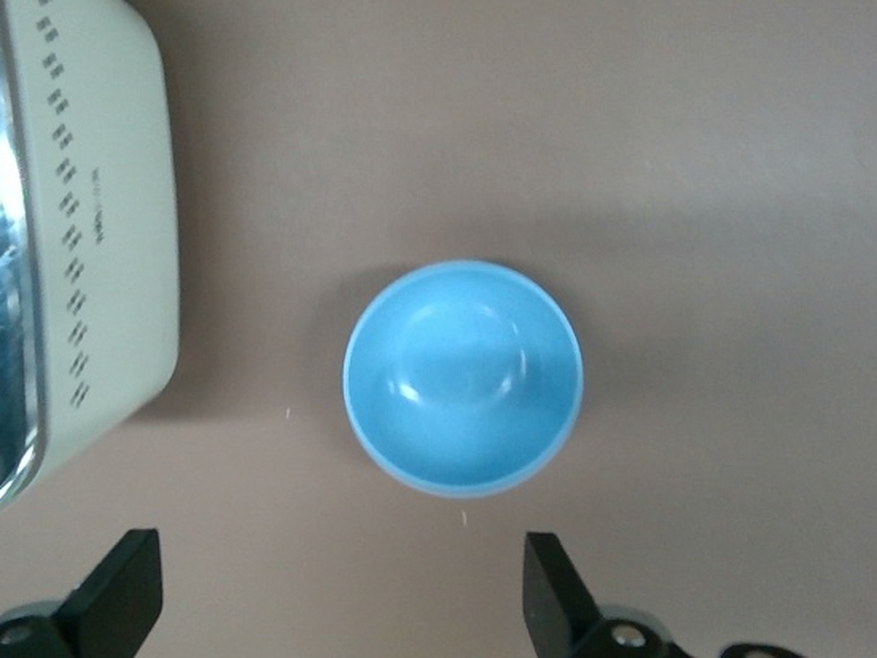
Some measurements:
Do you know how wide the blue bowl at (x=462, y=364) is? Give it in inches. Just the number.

5.4

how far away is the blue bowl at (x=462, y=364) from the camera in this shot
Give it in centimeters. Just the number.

38.3

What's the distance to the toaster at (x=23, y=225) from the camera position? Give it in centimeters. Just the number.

21.9

